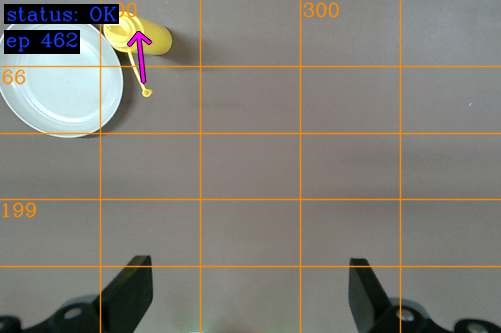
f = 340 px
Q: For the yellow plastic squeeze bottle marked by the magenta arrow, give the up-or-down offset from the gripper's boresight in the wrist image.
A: Up by 16.4 centimetres
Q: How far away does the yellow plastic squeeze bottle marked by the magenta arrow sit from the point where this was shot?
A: 41.3 centimetres
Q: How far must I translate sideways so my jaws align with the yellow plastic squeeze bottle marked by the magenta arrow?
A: Left by 15.5 centimetres
